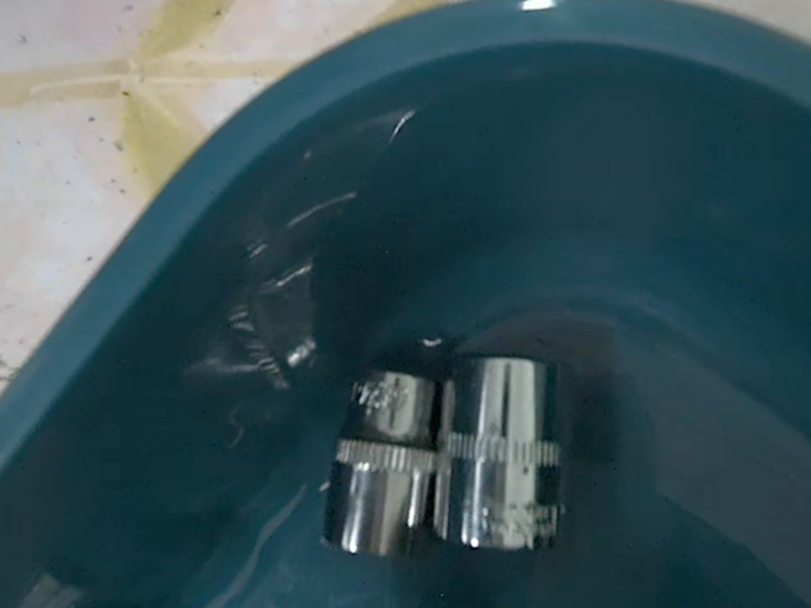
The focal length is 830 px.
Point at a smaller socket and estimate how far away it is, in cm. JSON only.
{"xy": [385, 462], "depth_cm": 12.4}
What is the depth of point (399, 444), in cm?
12.5
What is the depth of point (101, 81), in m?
0.169
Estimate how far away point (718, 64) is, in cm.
7.8
